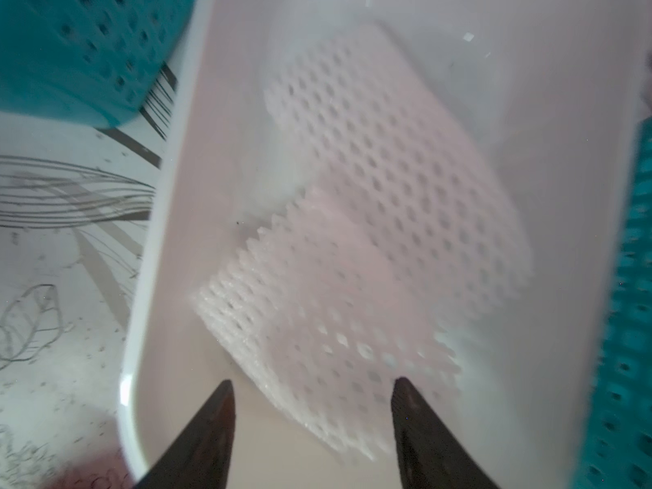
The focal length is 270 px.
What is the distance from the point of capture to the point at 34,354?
142 mm

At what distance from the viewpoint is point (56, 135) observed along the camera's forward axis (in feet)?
0.466

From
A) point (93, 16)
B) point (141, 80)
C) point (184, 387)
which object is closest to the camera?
point (93, 16)

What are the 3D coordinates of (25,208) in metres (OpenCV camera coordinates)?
(-0.163, -0.018, 0.141)

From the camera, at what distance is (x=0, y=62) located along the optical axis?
0.065 m

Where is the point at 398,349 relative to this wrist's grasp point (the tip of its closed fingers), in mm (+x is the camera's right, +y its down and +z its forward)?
(33, -9, 18)

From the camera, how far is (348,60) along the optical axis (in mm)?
128

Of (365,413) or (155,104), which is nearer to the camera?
(365,413)

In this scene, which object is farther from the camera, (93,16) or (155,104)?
(155,104)

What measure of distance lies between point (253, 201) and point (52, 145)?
0.112 meters

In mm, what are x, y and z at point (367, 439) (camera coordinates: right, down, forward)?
(17, 75, 116)

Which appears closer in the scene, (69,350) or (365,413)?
(365,413)

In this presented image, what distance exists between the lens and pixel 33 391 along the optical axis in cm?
14.2

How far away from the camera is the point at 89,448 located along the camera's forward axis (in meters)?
0.146

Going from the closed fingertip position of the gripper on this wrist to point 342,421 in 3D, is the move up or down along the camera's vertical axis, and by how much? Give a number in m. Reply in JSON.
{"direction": "down", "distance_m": 0.019}

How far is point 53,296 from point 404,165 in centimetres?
19.3

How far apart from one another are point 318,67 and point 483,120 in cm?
10.5

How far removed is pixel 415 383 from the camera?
0.116m

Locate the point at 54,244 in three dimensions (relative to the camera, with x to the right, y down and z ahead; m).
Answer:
(-0.148, 0.000, 0.143)

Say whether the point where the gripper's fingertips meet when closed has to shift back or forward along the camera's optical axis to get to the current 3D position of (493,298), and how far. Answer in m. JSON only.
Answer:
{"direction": "forward", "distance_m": 0.033}

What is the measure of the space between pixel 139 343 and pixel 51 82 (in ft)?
0.278

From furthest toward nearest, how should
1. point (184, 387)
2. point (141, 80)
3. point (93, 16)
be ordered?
point (141, 80) > point (184, 387) > point (93, 16)

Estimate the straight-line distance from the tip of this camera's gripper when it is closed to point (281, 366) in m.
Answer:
0.021

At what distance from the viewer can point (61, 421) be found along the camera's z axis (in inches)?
5.68

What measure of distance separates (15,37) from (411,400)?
0.139m

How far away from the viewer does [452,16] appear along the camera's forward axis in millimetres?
159

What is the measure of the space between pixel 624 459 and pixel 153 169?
22.7cm
